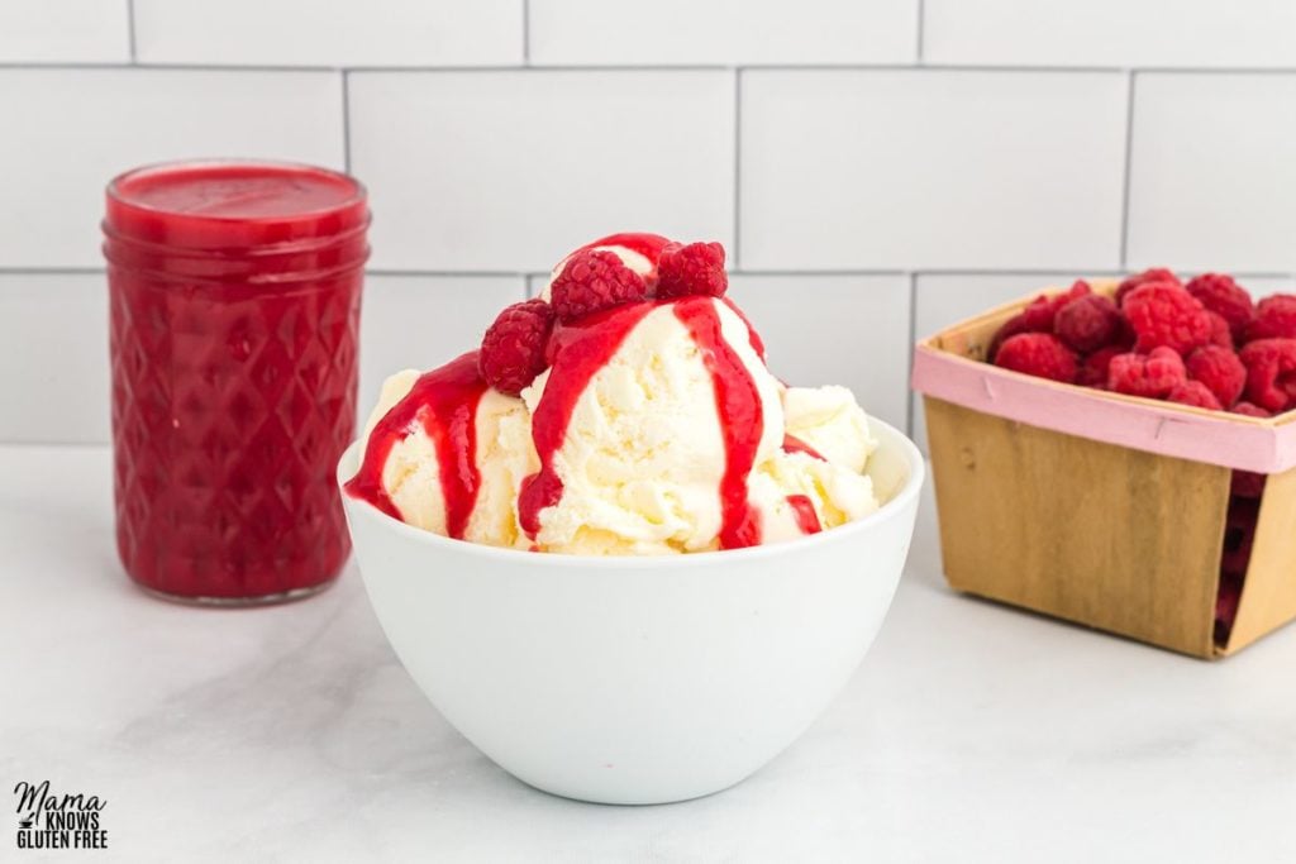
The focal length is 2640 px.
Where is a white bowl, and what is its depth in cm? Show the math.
Location: (639, 645)
Edge pixels: (400, 660), (877, 625)
Size in pixels = √((877 − 400)² + (660 − 625)²) = 478 px
Physical size ≈ 11.4 cm
Distance = focal length × physical size ÷ size in pixels = 2640 × 11.4 ÷ 478 = 63.0 cm
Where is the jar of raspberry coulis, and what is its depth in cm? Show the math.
Location: (230, 375)
Edge pixels: (227, 604), (238, 161)
Size in pixels = √((238 − 227)² + (604 − 161)²) = 443 px
Physical size ≈ 12.8 cm
Distance = focal length × physical size ÷ size in pixels = 2640 × 12.8 ÷ 443 = 76.3 cm
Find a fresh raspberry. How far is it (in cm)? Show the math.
Location: (594, 285)
Edge pixels: (549, 294), (639, 275)
Size in pixels = √((639 − 549)² + (294 − 275)²) = 92 px
Physical size ≈ 2.2 cm
Distance = focal length × physical size ÷ size in pixels = 2640 × 2.2 ÷ 92 = 63.1 cm
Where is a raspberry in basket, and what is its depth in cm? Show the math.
Location: (1167, 318)
Edge pixels: (1125, 301), (1209, 334)
Size in pixels = √((1209 − 1125)² + (334 − 301)²) = 90 px
Physical size ≈ 2.5 cm
Distance = focal length × physical size ÷ size in pixels = 2640 × 2.5 ÷ 90 = 73.3 cm
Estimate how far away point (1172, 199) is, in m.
0.87
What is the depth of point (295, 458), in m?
0.77
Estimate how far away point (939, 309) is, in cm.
88.0
